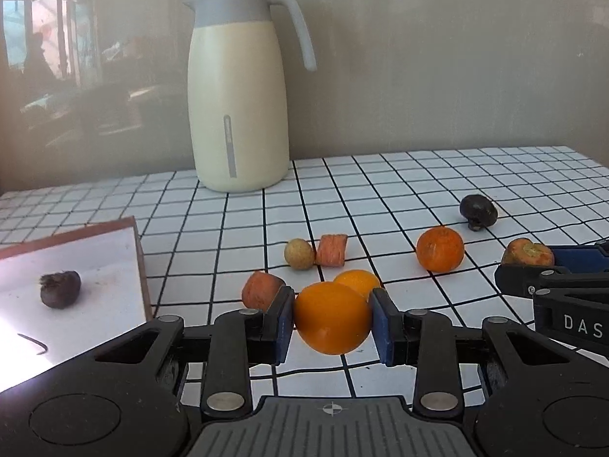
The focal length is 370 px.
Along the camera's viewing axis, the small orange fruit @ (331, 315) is 13.0 cm out.
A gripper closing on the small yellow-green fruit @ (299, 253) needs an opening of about 2.6 cm.
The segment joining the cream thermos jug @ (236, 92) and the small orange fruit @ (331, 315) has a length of 34.6 cm.
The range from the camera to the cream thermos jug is 40.6 cm.
